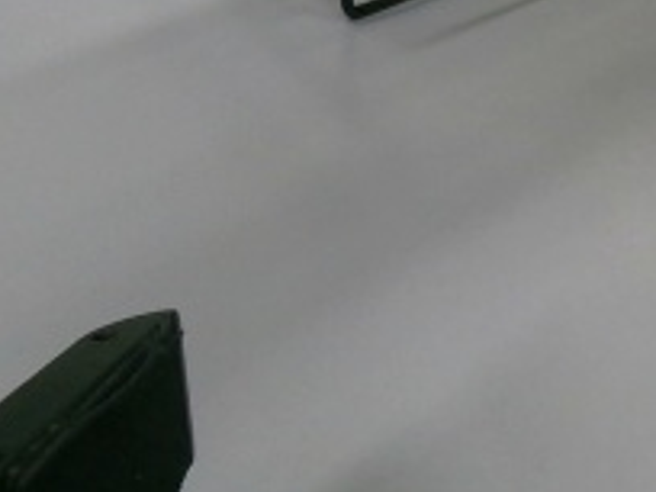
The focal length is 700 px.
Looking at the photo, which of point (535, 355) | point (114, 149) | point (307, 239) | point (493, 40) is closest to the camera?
point (535, 355)

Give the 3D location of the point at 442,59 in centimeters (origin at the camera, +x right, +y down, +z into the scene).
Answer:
(3.9, -6.2, 23.5)

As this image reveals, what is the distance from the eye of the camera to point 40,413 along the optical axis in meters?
0.072

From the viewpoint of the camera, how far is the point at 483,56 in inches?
9.30

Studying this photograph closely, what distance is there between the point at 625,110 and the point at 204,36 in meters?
0.140

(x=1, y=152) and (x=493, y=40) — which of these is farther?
(x=493, y=40)

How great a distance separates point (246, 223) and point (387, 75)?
0.075 m

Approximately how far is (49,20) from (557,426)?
20.8cm

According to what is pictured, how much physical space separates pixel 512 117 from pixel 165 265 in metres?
0.113

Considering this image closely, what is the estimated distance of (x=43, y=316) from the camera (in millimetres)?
174

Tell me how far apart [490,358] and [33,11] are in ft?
0.637

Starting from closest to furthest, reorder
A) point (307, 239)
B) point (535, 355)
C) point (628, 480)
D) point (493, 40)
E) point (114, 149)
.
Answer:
point (628, 480)
point (535, 355)
point (307, 239)
point (114, 149)
point (493, 40)

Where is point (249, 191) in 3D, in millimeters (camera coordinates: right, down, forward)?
(-21, -15, 199)

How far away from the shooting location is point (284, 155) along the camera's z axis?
20.7 cm

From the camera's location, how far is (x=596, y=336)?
165 millimetres

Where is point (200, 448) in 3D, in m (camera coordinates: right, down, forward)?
(-0.027, 0.044, 0.151)

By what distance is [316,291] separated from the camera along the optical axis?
17.7 cm

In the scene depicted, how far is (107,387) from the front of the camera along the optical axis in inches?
3.09

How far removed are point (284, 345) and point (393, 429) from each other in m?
0.033

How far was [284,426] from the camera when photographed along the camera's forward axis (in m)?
0.154

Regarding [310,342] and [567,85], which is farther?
[567,85]

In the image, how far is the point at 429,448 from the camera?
0.149 metres

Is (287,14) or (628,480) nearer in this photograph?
(628,480)
